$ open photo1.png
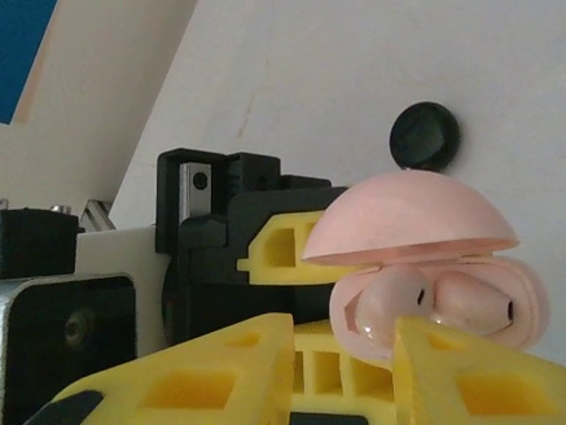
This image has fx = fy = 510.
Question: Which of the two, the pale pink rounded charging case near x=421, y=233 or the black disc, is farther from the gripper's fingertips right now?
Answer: the black disc

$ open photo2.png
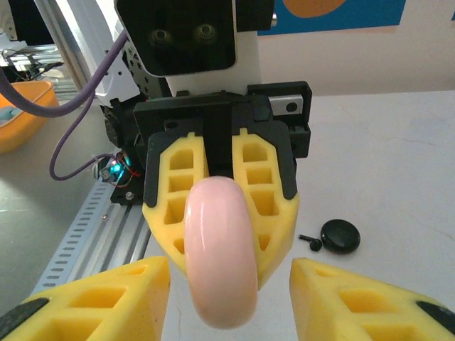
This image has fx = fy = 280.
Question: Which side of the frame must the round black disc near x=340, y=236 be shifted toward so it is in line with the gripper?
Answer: left

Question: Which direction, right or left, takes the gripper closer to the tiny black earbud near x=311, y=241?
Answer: right

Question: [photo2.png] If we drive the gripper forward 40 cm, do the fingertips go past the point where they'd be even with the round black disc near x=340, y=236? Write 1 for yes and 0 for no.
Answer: 1

